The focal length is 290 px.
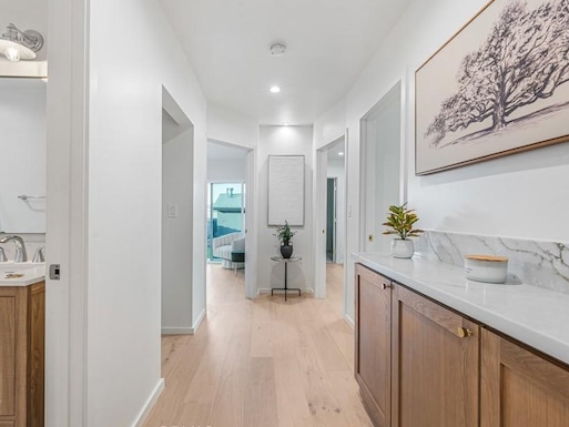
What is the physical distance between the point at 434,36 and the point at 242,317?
304 centimetres

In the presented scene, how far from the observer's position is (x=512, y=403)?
0.71 metres

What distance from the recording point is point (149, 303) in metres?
1.73

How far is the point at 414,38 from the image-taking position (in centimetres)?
184

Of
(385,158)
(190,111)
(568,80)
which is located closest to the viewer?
(568,80)

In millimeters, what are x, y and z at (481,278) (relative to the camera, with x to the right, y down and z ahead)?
(692, 229, 1063)

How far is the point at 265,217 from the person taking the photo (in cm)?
429

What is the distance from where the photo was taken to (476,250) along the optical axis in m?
1.30

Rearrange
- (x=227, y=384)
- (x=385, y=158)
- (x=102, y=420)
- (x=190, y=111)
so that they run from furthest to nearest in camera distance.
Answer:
(x=385, y=158) → (x=190, y=111) → (x=227, y=384) → (x=102, y=420)

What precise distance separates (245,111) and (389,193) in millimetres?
2082

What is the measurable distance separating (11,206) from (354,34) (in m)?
2.59

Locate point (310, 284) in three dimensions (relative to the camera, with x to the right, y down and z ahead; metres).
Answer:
(0.36, 1.05, 4.36)

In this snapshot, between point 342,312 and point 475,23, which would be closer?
point 475,23

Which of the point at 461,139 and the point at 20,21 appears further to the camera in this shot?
the point at 20,21

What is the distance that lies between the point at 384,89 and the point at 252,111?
6.43 ft

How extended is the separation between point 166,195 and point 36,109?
1.26m

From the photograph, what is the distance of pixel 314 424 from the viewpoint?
166 centimetres

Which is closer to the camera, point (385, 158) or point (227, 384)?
point (227, 384)

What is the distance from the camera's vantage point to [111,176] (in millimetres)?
1253

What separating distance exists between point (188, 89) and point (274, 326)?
8.09 ft

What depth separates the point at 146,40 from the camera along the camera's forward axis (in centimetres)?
161

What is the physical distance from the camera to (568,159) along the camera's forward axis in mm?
950

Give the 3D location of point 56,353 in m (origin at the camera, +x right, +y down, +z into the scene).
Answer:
(-0.86, 0.52, 1.06)
